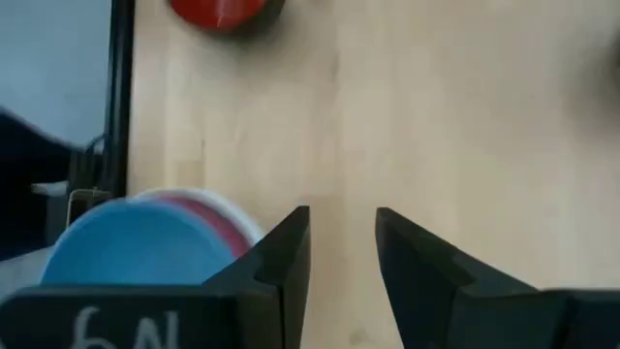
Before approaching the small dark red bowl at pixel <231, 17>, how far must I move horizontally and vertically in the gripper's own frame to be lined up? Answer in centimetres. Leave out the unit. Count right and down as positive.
[-7.6, -8.7]
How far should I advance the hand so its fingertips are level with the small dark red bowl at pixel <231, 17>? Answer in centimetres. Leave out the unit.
19.1
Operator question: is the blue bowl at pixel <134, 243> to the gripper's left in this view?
yes
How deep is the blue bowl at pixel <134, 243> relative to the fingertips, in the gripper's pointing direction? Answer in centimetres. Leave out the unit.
10.5
